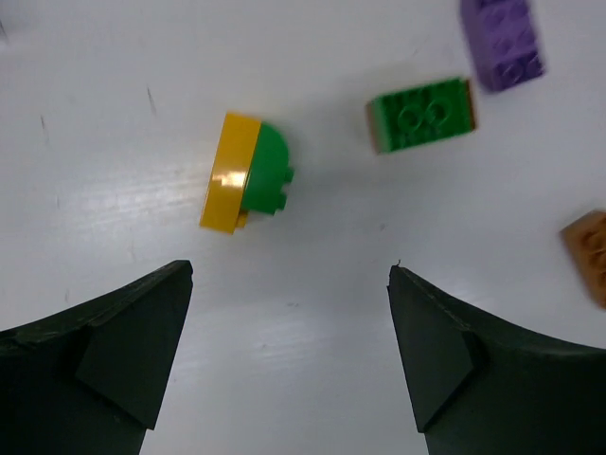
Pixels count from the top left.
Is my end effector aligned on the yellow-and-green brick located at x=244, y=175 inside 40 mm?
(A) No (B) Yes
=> B
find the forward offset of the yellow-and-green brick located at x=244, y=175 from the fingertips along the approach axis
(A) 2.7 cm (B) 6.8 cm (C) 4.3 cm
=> B
